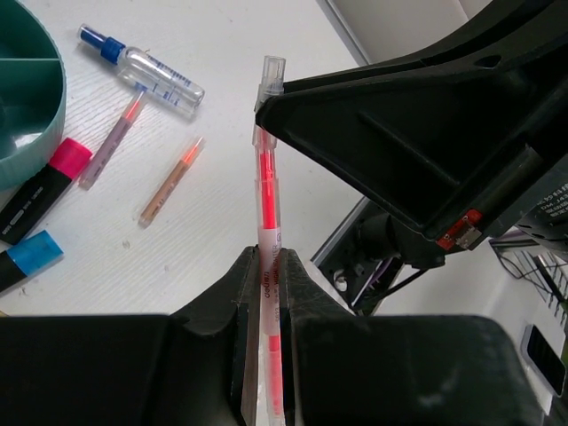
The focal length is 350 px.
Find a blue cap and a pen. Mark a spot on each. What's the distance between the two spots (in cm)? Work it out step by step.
Blue cap: pixel (34, 253), depth ≈ 28.5 cm
Pen: pixel (153, 209), depth ≈ 35.3 cm
Gap across the image ≈ 8.3 cm
Depth gap = 35.3 − 28.5 = 6.8 cm
Straight-line distance = √(gap across the image² + depth gap²) = √(8.3² + 6.8²) = 10.7 cm
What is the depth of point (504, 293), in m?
0.692
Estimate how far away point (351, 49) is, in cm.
60.1
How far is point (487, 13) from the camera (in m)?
0.141
